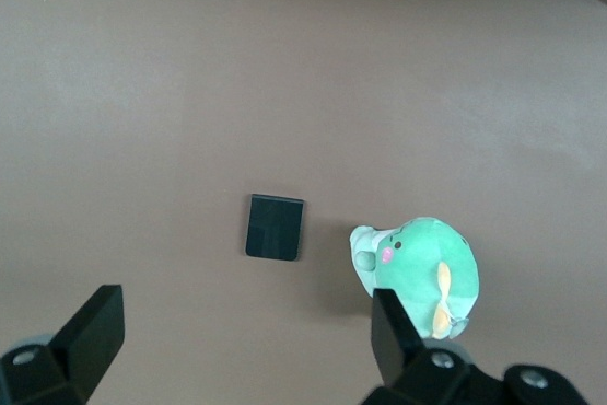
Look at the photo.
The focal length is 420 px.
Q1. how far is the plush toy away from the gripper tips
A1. 11.8 inches.

